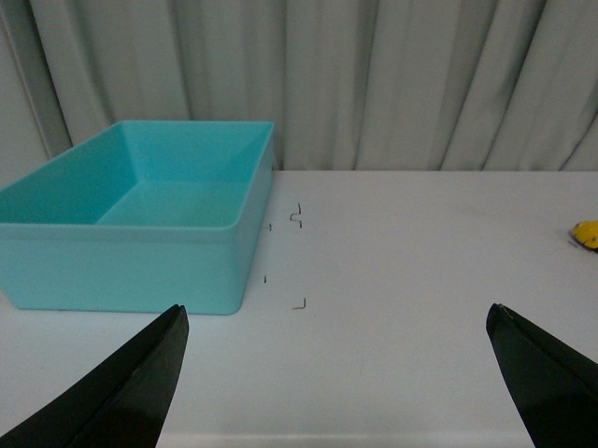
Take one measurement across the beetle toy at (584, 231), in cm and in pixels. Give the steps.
Physical size: about 3.4 cm
Endpoints: (584, 221), (584, 247)
Apparent size = 247 - 221 = 26 px
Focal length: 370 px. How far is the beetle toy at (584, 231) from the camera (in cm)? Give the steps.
Distance = focal length * physical size / apparent size = 370 * 3.4 / 26 = 48.4 cm
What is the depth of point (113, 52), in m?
0.532
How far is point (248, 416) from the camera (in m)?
0.289
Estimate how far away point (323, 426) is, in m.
0.284
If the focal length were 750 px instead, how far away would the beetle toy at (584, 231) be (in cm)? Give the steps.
Distance = focal length * physical size / apparent size = 750 * 3.4 / 26 = 98.1 cm
